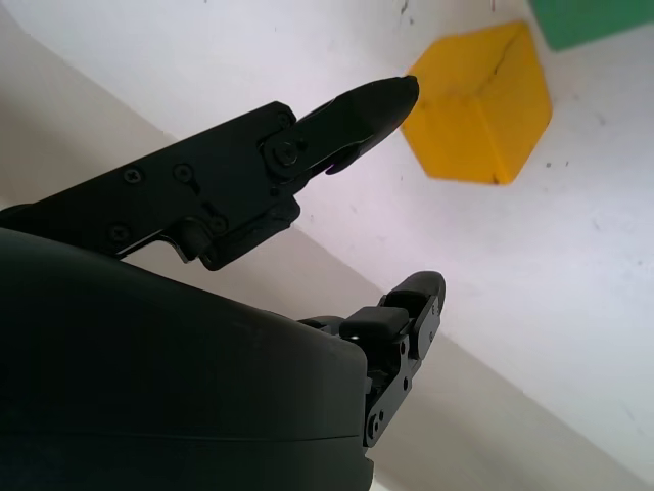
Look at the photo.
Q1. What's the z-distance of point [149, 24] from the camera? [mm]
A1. 371 mm

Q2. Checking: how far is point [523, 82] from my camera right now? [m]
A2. 0.166 m

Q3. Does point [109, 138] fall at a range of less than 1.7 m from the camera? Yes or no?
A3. yes

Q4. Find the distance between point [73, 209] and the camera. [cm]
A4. 6.7 cm

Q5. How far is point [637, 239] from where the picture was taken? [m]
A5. 0.224 m

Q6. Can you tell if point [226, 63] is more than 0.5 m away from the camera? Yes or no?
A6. no

